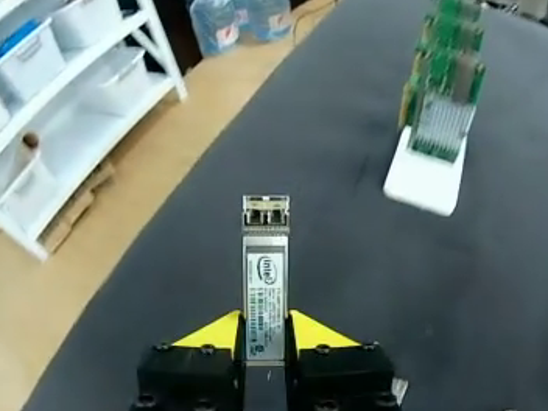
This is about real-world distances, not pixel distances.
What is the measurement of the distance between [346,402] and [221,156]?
13.79 inches

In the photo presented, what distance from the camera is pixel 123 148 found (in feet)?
5.22

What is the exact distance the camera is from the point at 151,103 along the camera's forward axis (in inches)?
60.52

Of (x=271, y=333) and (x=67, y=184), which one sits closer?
(x=271, y=333)

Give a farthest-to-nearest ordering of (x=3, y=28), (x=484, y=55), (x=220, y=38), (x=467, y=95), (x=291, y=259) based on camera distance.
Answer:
(x=220, y=38), (x=3, y=28), (x=484, y=55), (x=291, y=259), (x=467, y=95)

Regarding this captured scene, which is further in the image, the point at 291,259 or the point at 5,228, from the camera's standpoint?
the point at 5,228

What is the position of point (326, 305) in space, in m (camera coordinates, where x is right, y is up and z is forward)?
(0.046, -0.088, 0.275)

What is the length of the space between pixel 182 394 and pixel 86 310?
11.52 inches

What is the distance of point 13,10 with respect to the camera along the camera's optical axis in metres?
1.01

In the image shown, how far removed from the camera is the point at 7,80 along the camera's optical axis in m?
0.87

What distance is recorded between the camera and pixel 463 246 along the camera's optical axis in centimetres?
28.3

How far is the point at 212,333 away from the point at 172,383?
0.03 m

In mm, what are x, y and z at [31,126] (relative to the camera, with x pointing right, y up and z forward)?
(-1320, 415, 1395)

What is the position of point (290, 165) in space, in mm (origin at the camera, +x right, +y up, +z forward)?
(19, 45, 369)

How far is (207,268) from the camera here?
1.019ft

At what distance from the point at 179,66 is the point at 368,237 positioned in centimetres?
187.0

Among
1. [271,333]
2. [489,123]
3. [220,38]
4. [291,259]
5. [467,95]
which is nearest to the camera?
[271,333]

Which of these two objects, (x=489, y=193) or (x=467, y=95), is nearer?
(x=467, y=95)

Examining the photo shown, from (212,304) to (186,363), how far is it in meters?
0.22

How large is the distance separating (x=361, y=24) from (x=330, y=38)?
0.291ft

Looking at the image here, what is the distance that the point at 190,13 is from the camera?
5.568 ft

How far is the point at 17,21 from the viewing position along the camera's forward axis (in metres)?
1.06

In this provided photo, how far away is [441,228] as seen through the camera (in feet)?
0.98
